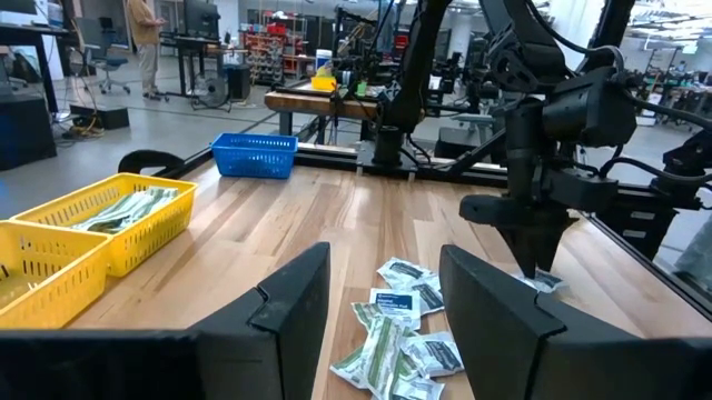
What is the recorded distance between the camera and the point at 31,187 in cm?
230.0

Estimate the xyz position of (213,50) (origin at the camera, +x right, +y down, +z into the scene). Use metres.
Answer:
(-1.609, -1.709, 3.979)

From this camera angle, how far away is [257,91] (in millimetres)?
4410

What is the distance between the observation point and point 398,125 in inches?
28.01

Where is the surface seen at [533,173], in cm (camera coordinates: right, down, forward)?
(18.1, -3.2, 37.1)

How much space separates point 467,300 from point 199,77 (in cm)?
480.6

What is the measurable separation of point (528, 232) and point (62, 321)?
44.4 cm

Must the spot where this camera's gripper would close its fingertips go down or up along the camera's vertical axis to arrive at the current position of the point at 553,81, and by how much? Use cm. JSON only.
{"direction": "up", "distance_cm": 14.9}

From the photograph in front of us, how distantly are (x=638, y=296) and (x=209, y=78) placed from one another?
4411 millimetres

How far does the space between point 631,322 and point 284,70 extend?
4.080 meters

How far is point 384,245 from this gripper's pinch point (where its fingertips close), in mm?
381

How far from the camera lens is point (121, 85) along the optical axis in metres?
4.094

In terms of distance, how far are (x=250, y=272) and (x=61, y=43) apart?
176.41 inches

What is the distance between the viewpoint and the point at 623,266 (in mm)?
492

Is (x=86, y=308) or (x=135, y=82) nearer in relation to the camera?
(x=86, y=308)

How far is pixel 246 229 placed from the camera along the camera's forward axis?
0.494 meters

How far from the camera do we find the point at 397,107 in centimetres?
68.6

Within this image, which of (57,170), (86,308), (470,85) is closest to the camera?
(86,308)

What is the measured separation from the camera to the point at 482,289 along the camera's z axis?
0.079 metres

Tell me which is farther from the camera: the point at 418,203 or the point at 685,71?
the point at 685,71

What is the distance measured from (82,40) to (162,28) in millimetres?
789

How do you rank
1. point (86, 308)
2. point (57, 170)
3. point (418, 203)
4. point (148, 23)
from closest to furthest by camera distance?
point (86, 308)
point (418, 203)
point (57, 170)
point (148, 23)

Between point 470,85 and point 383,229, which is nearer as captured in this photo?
point 383,229

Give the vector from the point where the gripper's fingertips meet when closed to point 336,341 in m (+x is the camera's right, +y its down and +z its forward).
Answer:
(-0.029, 0.103, 0.210)

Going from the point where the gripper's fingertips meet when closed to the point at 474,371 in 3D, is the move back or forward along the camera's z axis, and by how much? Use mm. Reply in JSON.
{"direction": "back", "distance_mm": 24}

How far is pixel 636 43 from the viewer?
3436 mm

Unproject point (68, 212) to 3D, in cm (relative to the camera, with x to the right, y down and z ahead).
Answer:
(-32.7, 0.9, 40.3)
